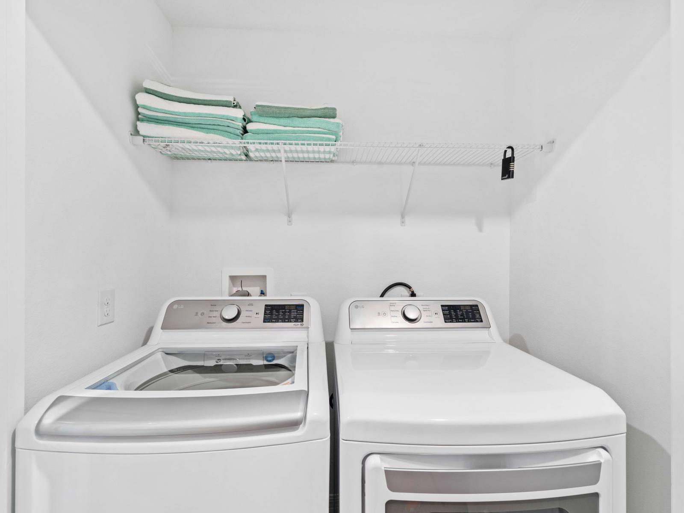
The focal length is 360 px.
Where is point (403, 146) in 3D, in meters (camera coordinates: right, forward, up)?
(0.25, 1.46, 0.44)

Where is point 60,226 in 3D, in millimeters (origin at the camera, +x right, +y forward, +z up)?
(-763, 985, 80)

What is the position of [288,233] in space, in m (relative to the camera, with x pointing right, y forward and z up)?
(-0.26, 1.75, 0.11)

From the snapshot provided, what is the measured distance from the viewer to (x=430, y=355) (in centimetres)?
130

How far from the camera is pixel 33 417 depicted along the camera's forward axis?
79 centimetres

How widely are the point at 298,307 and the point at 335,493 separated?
69 cm

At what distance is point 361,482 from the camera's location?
32.2 inches

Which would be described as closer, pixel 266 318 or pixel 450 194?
pixel 266 318

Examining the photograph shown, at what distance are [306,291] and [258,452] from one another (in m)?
1.01

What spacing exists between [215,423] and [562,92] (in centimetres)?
159

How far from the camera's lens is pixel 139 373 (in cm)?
113

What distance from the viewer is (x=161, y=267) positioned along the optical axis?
1635 millimetres

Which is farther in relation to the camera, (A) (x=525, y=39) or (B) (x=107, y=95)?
(A) (x=525, y=39)

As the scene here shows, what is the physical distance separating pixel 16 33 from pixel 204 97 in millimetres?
639

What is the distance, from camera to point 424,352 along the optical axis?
52.4 inches

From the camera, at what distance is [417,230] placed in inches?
70.3

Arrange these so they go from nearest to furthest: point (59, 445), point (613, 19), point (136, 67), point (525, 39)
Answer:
point (59, 445) → point (613, 19) → point (136, 67) → point (525, 39)

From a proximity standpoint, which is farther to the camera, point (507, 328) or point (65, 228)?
point (507, 328)

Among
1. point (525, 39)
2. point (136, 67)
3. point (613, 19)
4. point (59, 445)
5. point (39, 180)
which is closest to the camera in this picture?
point (59, 445)

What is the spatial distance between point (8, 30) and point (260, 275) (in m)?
1.16

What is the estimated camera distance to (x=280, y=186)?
174cm

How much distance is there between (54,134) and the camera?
961mm

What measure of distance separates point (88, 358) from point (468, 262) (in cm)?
159
